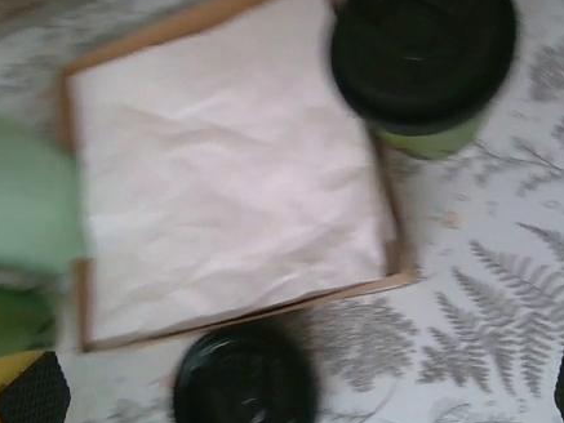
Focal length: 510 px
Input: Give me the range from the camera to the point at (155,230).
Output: roughly 333 millimeters
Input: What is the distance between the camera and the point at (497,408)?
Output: roughly 284 millimeters
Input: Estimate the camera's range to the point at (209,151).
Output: roughly 331 millimeters
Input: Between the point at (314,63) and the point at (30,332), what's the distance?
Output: roughly 266 millimeters
